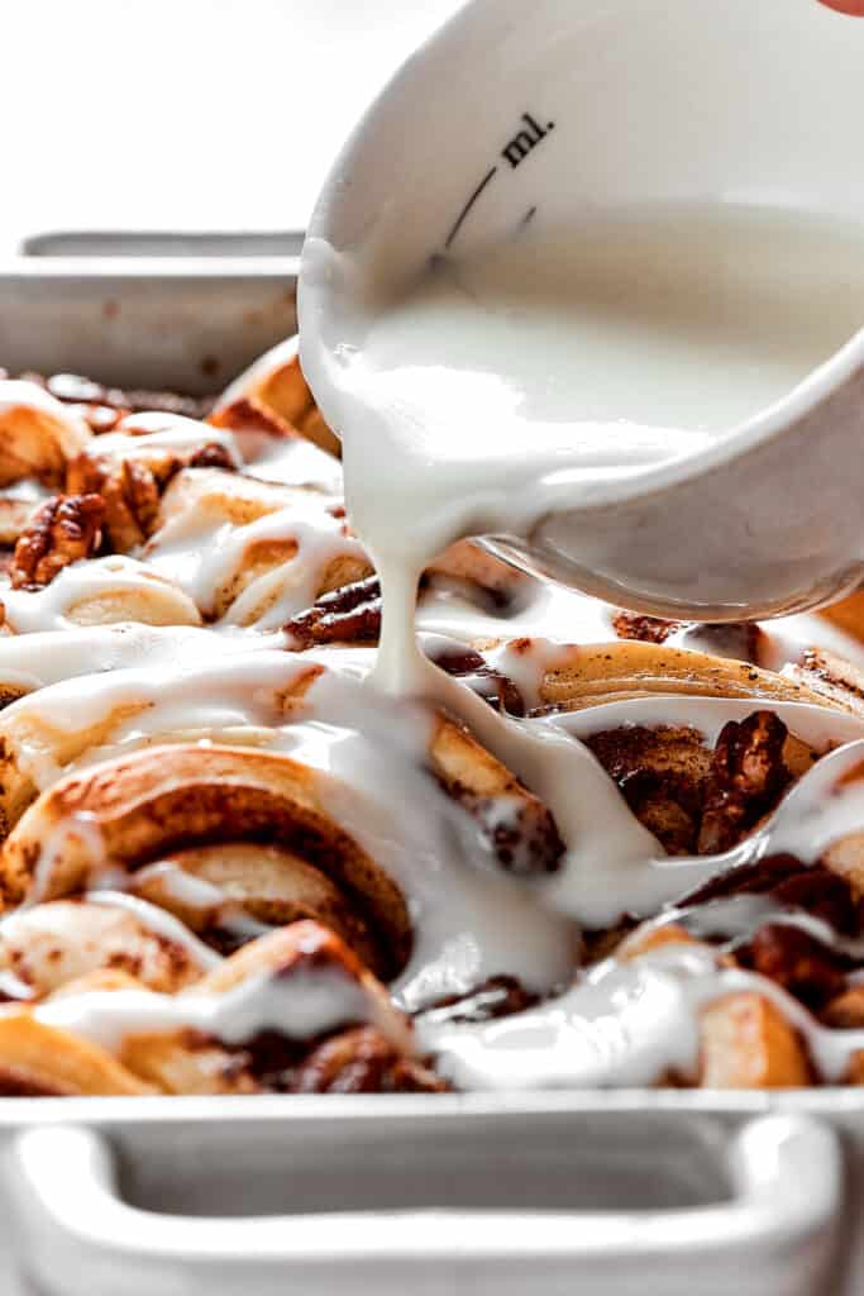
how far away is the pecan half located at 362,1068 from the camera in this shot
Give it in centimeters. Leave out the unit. 49.3
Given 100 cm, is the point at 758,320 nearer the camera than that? yes
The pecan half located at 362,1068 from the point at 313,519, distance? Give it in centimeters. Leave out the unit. 20.8
